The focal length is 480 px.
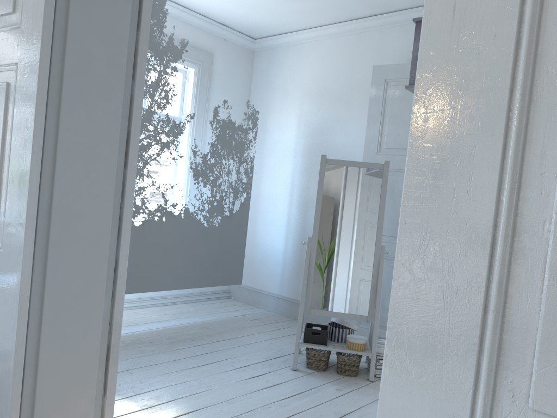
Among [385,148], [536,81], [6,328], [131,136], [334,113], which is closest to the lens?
[536,81]

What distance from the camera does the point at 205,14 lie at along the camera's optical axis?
459 cm

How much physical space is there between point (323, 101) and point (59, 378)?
363 cm

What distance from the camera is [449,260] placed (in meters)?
0.60

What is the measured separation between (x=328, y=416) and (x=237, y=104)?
11.6ft

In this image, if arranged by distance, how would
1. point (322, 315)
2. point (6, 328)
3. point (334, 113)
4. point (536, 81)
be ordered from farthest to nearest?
point (334, 113)
point (322, 315)
point (6, 328)
point (536, 81)

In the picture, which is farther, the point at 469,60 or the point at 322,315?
the point at 322,315

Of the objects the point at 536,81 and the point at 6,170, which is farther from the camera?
the point at 6,170

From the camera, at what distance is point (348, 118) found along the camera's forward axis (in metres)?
4.44

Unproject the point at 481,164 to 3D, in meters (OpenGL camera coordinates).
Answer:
(0.24, 0.06, -0.58)

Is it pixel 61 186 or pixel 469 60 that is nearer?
pixel 469 60

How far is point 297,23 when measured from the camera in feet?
15.0

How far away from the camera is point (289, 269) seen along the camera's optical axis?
483 cm

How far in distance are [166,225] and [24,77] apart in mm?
2563

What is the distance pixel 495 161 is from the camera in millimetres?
569

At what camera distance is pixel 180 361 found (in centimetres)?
321

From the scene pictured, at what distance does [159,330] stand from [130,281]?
18.0 inches

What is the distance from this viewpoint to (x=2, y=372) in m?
1.55

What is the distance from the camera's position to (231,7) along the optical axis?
435 cm

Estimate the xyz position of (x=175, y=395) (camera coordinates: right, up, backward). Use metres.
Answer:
(-0.57, -0.98, -2.68)

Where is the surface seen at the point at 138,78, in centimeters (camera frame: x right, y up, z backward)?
(-51, 50, -174)

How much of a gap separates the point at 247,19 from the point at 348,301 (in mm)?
2868

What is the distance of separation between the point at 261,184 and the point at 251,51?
4.79 feet
